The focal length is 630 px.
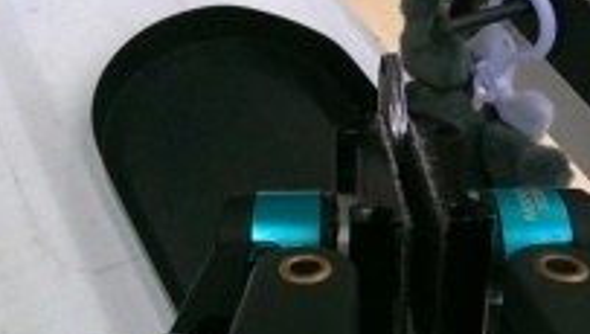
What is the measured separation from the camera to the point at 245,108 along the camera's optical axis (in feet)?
1.265

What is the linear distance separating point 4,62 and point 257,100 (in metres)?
0.155

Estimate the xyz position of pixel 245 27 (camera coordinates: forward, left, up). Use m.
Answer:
(0.400, 0.031, 0.089)

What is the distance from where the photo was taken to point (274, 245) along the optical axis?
0.085 m

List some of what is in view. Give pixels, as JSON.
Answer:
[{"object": "pale purple ring", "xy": [518, 15]}]

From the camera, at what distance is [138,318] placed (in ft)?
1.031

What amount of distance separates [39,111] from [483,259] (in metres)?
0.344

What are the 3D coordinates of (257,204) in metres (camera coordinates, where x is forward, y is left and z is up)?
(0.089, 0.005, -0.005)

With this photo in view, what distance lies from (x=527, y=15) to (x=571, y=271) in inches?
5.65

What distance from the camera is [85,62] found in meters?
0.395

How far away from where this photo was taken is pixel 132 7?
424 millimetres

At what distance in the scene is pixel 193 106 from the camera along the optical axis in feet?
1.259

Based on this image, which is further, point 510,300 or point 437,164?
point 437,164

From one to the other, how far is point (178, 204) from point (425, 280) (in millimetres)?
277

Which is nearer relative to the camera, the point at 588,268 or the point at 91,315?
the point at 588,268

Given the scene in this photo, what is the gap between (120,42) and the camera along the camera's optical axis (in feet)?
1.336

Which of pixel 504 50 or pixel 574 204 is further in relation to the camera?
pixel 504 50

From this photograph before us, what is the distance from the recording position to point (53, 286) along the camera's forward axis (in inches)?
12.55
